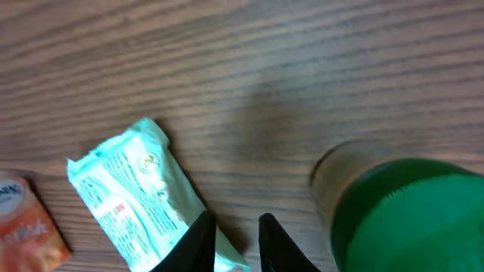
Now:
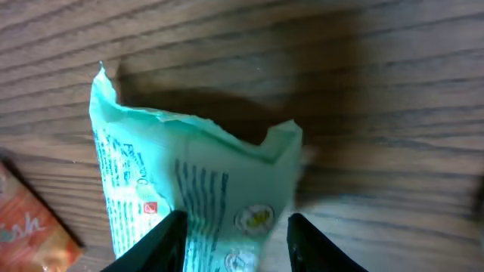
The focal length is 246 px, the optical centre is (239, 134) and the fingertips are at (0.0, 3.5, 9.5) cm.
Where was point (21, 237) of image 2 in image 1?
[32, 235]
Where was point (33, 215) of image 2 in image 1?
[41, 221]
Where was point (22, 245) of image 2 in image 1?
[31, 240]
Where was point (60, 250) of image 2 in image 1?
[55, 250]
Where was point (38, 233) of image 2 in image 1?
[43, 234]
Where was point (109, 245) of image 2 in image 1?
[94, 246]
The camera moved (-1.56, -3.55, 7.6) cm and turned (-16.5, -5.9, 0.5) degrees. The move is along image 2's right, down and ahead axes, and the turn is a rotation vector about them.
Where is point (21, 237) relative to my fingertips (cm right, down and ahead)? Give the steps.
Same point in image 1: (32, 235)
Lens distortion: small
With the camera's turn undone = (32, 235) rotated by (16.5, 5.9, -0.5) degrees = (84, 156)
Disparity in y = 156 - 237 = -81 px
Pixels from centre = 156 - 134 = 22 px
Depth = (focal length * move down - pixels from centre * move ahead) / disparity = (246 * (-3.55) - 22 * 7.6) / (-81) = (-873.3 - 167.2) / (-81) = -1040.5 / (-81) = 12.8 cm
Right of the camera: about -11.5 cm
Down from the camera: about 5.4 cm
Offset = (right, down, depth) - fingertips = (-11.5, 5.4, 12.8) - (0.0, 3.5, 9.5) = (-11.5, 1.9, 3.3) cm
Is that point where the fingertips would close? no
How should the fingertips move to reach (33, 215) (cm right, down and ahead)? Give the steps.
Same point in image 1: (41, 221)
Lens distortion: small
With the camera's turn undone = (41, 221) rotated by (16.5, 5.9, -0.5) degrees = (89, 145)
Disparity in y = 145 - 215 = -70 px
Pixels from centre = 145 - 134 = 11 px
Depth = (focal length * move down - pixels from centre * move ahead) / disparity = (246 * (-3.55) - 11 * 7.6) / (-70) = (-873.3 - 83.6) / (-70) = -956.9 / (-70) = 13.7 cm
Right of the camera: about -11.6 cm
Down from the camera: about 4.6 cm
Offset = (right, down, depth) - fingertips = (-11.6, 4.6, 13.7) - (0.0, 3.5, 9.5) = (-11.6, 1.1, 4.2) cm
Is that point where the fingertips would close? no
